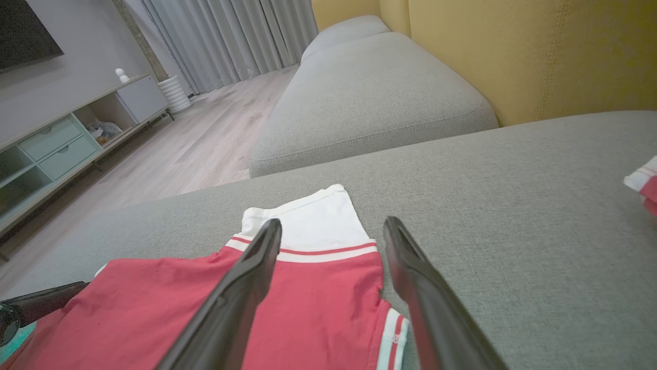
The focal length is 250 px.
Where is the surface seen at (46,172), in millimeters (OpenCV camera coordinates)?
(-1831, -212, 1547)

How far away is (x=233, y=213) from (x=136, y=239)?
16.5cm

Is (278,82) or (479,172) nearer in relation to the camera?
(479,172)

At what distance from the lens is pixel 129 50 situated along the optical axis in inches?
102.91

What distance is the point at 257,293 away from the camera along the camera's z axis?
7.9 centimetres

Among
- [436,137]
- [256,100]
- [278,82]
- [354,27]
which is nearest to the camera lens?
[436,137]

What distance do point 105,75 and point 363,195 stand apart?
10.586ft

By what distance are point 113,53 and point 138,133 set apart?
793 mm

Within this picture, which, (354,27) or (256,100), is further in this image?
(256,100)

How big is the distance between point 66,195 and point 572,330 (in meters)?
2.752

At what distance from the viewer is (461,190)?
260 mm

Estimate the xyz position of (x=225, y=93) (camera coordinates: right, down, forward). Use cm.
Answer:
(-128.0, -138.9, 310.3)

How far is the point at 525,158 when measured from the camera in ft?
0.905

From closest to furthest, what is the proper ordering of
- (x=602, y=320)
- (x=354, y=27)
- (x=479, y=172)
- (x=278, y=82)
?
(x=602, y=320) < (x=479, y=172) < (x=354, y=27) < (x=278, y=82)

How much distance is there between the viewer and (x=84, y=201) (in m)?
1.642

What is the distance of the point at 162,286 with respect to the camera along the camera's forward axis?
0.857 feet

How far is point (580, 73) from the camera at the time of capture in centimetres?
36.6

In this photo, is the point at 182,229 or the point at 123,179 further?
the point at 123,179

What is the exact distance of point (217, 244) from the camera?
0.973 ft

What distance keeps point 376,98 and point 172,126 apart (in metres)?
2.655

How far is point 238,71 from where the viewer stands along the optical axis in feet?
11.061

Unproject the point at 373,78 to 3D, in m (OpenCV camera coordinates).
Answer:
(0.121, -0.343, 0.681)

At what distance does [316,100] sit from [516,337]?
639mm
